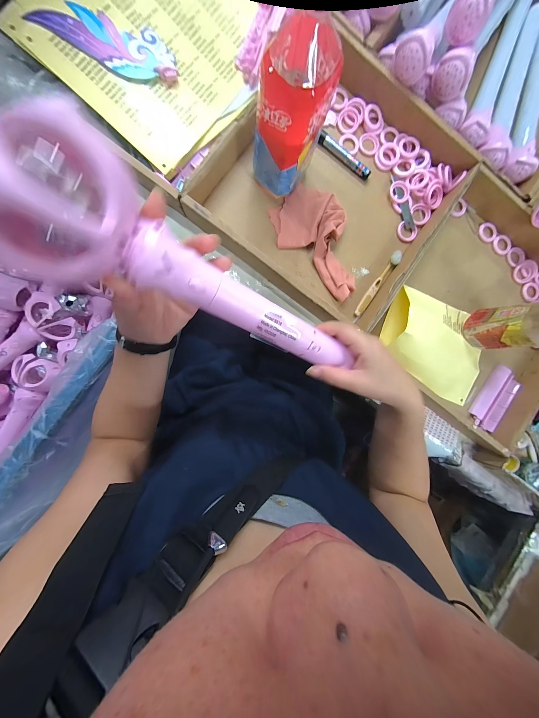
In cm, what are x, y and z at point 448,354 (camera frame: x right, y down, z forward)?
(33.3, -0.8, 44.4)

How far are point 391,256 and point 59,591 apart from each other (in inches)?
21.92

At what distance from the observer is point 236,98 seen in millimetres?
372

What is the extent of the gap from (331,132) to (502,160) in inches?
11.82

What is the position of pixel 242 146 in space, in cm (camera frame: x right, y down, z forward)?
(-4.3, -34.2, 38.3)

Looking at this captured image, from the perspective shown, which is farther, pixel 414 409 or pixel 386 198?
pixel 386 198

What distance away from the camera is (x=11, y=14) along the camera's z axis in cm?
29.2

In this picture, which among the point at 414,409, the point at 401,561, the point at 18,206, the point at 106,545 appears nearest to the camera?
the point at 18,206

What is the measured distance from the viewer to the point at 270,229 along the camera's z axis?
40.8cm

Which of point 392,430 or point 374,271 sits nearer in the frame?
point 392,430

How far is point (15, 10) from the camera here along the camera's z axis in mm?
292

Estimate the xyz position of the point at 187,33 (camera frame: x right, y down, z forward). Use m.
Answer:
(-0.119, -0.473, 0.346)

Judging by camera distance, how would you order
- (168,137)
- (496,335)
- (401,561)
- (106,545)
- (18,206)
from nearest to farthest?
(18,206) → (106,545) → (401,561) → (168,137) → (496,335)

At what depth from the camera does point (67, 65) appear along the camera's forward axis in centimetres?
31.0

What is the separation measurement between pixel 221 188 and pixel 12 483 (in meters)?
0.564

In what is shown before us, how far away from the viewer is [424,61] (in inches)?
13.83

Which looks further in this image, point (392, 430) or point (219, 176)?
point (219, 176)

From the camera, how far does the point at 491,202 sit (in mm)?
434

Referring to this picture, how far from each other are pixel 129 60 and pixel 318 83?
27.8cm

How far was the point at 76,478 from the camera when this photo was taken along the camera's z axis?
25.4cm

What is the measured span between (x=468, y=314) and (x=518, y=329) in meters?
0.099

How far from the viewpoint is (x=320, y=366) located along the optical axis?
280mm

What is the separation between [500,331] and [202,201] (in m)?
0.528
